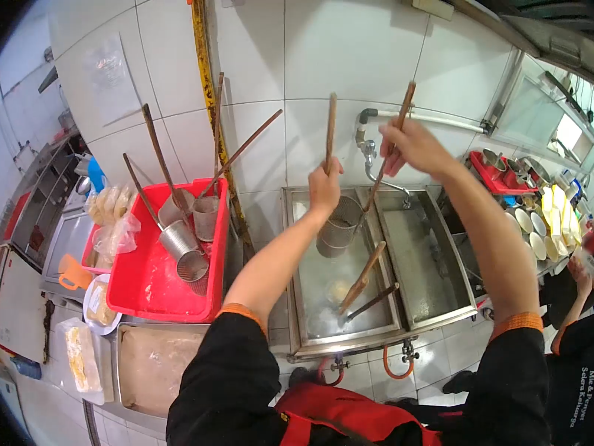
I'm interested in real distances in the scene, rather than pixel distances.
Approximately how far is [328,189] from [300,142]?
1.166 feet

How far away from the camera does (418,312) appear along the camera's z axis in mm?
668

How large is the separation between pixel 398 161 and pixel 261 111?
0.464m

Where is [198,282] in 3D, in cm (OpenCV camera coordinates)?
(-26.5, 15.7, 55.6)

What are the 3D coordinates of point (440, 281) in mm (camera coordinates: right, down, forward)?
(566, 236, 757)

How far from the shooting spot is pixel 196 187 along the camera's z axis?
2.279 ft

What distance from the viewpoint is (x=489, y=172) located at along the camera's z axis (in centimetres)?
74.2

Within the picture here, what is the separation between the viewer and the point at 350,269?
0.735 m

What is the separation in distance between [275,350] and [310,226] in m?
1.118

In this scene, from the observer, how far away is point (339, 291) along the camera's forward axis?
69.6 cm

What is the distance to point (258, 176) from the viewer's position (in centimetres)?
84.7

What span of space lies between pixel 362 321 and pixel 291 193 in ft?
1.713

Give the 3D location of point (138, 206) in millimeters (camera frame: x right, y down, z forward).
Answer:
(-538, -55, 635)

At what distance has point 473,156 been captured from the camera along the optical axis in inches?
30.17

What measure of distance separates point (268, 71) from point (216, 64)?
147mm

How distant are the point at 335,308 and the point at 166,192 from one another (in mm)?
663

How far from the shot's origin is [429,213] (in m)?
0.933

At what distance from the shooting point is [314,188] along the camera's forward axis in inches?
18.06
